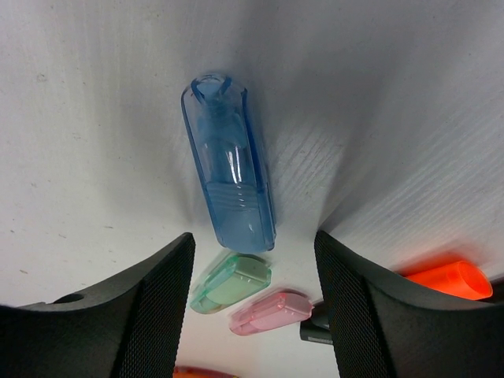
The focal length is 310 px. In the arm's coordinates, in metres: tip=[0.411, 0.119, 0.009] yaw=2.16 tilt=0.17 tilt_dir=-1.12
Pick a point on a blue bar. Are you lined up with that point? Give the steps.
Blue bar: pixel (228, 165)
Going straight down, the gripper lands at: (255, 231)
Offset right in the image ≈ -0.007 m
Offset up in the image ≈ 0.051 m
Image right, in the arm's axes = (cos(yaw), sin(yaw)) = (cos(2.16), sin(2.16)) = (-0.556, 0.831)
Image up, in the arm's axes = (-sin(yaw), cos(yaw)) = (-0.831, -0.556)
Move = offset right × image right + offset up × image up = -0.007 × (-0.556, 0.831) + 0.051 × (-0.831, -0.556) = (-0.038, -0.034) m
New position = tip + move = (0.411, 0.119) + (-0.038, -0.034) = (0.373, 0.085) m
Length of the move = √((-0.038)² + (-0.034)²) = 0.051 m
Lined up (within 0.02 m)? 0.051 ≥ 0.02, so no
